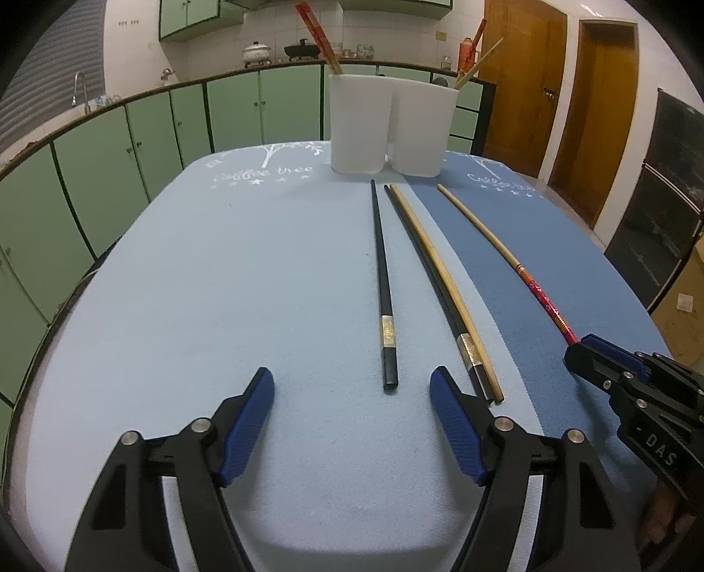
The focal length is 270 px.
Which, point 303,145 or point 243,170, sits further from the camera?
point 303,145

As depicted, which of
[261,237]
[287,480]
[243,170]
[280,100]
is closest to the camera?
[287,480]

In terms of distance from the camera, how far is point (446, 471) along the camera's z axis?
0.305 feet

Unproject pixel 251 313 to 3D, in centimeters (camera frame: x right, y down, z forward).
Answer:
(-5.8, 0.8, 14.8)

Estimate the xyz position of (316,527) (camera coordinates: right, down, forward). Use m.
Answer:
(-0.014, 0.088, 0.076)

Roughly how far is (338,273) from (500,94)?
2688 millimetres

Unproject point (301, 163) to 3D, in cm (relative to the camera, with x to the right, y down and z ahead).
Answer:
(-6.6, -17.9, 32.0)

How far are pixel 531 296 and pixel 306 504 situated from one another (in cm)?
19.2

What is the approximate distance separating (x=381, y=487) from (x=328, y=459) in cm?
2.5

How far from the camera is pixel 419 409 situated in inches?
4.47

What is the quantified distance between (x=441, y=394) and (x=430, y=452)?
2.7cm

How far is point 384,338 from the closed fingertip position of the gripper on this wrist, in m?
0.023

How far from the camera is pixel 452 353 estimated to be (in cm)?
13.5

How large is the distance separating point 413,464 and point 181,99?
216.2cm

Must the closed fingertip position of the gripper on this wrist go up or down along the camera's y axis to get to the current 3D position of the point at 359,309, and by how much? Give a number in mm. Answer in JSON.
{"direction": "up", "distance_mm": 29}

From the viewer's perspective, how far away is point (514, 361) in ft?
0.430

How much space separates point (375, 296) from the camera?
0.161m

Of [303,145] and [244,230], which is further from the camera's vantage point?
[303,145]

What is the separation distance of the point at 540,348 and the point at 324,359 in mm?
132

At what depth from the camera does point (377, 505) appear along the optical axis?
0.083 metres

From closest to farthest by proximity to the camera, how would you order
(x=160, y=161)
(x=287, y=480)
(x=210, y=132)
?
(x=287, y=480)
(x=160, y=161)
(x=210, y=132)

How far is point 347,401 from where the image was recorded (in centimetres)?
11.6

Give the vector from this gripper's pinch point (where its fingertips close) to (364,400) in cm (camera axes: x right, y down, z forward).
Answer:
(0.6, 1.1, -1.4)

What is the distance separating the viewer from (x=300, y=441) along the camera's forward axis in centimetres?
10.1

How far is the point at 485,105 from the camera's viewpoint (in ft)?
4.458

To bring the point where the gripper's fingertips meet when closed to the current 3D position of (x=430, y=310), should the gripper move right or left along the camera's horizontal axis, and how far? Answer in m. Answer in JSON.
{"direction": "right", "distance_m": 0.047}

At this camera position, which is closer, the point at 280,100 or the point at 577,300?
the point at 577,300
